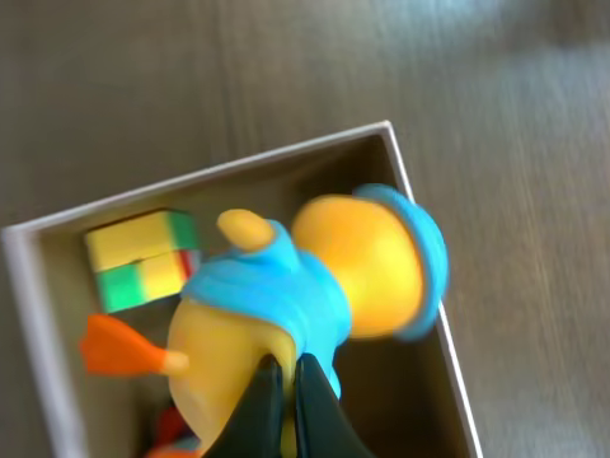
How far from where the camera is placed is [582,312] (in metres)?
0.276

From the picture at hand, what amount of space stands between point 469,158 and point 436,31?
90mm

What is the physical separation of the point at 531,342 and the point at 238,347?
0.814ft

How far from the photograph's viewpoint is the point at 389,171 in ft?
0.633

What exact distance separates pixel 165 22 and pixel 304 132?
12.9 cm

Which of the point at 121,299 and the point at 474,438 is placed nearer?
the point at 474,438

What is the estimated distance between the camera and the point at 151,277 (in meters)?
0.239

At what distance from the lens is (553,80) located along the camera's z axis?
0.279 meters

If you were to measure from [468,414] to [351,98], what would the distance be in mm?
204

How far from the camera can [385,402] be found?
280mm

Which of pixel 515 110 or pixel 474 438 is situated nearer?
pixel 474 438

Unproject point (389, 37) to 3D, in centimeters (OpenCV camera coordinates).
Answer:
(5.8, -13.1, 28.5)

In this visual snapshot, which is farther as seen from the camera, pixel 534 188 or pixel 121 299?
pixel 534 188

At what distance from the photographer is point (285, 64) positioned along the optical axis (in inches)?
11.32

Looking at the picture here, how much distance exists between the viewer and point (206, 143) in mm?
290

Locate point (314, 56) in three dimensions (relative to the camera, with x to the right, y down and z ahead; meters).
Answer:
(0.006, -0.120, 0.286)

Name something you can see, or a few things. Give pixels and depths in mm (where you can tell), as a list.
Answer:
- small colour cube (139, 261): 239 mm
- yellow toy duck (360, 261)

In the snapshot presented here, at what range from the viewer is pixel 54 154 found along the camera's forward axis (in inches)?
11.63
